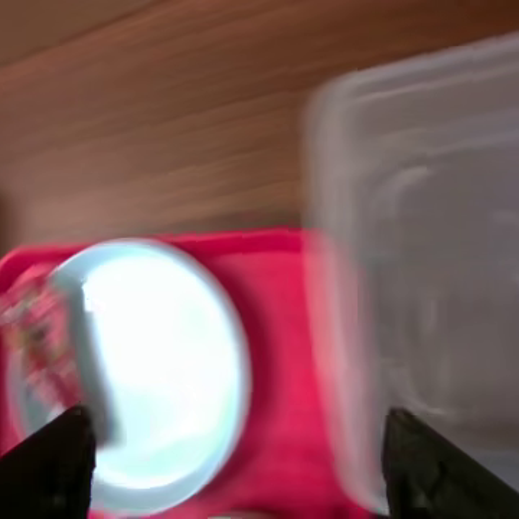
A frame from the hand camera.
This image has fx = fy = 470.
Prompt: If the camera pans left, will the wrapper drift toward the middle of the frame?
Response: Yes

Prompt: For the slowest grab of the tub at column 473, row 216, should the gripper parked at the right or left edge of the picture be used?
Response: Left

Prompt: Which half of the photo could you skip when looking for the wrapper, right or left?
Response: Right

Prompt: If you had to point to where the plate at column 156, row 376 isn't, would you point right or left of centre?
Response: Right

Prompt: Should a rope on the tub at column 473, row 216 be pulled rightwards to centre it in the frame?
Response: No

